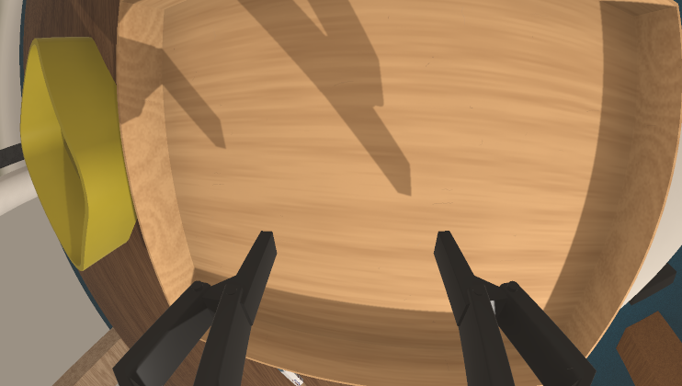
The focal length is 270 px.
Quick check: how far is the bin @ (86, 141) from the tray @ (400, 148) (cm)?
20.4 cm

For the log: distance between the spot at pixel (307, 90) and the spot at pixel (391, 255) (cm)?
10.4 cm

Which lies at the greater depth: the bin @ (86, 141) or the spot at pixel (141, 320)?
the spot at pixel (141, 320)

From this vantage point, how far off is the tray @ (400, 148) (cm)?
13.3 cm

